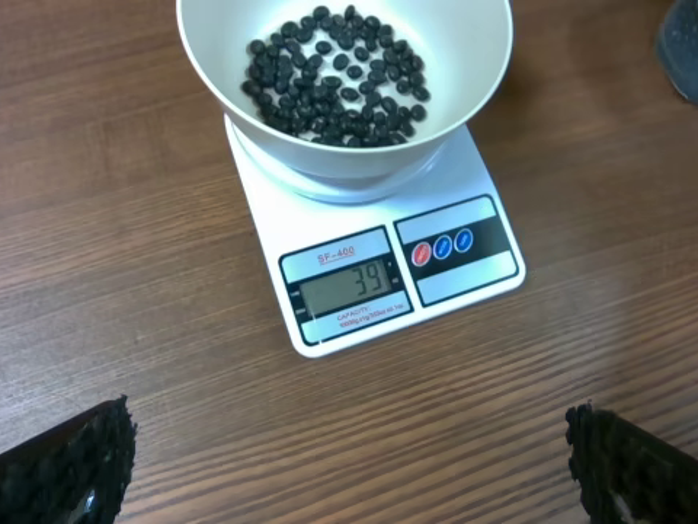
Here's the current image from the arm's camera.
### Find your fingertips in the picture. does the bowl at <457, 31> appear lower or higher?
The bowl at <457, 31> is higher in the picture.

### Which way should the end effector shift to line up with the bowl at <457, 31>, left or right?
I'm going with right.

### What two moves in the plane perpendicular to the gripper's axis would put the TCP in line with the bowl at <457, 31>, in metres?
Move 0.057m to the right and 0.073m up.

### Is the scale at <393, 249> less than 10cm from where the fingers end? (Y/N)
N.

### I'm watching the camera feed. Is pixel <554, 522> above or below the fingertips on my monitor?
Pixel <554, 522> appears below the fingertips in the shot.

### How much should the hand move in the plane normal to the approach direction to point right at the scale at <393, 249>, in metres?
Move 0.019m to the right and 0.047m down.

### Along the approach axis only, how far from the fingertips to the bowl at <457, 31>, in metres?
Something like 0.247m.

